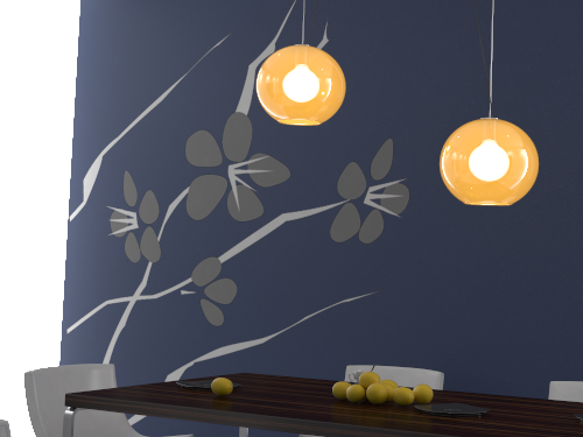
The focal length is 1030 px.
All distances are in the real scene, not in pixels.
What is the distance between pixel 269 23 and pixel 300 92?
225 centimetres

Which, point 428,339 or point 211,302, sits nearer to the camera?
point 428,339

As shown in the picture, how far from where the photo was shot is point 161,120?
6532 millimetres

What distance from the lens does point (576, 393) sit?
4.58 metres

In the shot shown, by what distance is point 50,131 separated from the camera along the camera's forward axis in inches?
283

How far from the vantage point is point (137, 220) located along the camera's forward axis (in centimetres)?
658

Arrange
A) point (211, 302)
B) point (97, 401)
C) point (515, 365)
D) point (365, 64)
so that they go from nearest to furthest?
point (97, 401), point (515, 365), point (365, 64), point (211, 302)

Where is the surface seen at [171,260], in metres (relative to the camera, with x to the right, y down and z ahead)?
(-0.72, 0.25, 6.41)

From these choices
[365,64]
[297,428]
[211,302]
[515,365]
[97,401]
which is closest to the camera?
[297,428]

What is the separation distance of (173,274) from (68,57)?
6.22ft

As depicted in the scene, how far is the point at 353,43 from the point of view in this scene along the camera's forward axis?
229 inches

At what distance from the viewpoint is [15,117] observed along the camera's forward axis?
6928mm

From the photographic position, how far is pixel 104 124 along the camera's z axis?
6787 mm

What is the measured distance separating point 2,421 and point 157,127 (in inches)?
142

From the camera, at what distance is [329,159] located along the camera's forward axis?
5.85m

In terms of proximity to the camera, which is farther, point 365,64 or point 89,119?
point 89,119

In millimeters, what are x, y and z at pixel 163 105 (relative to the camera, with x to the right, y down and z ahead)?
(-787, -705, 6528)

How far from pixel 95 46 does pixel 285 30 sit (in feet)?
4.85

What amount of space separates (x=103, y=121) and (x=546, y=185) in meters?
3.03

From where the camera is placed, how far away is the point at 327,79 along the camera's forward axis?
400cm

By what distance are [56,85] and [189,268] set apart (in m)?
1.79

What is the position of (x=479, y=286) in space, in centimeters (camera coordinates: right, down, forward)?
(97, 35, 530)

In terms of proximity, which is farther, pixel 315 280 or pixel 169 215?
pixel 169 215
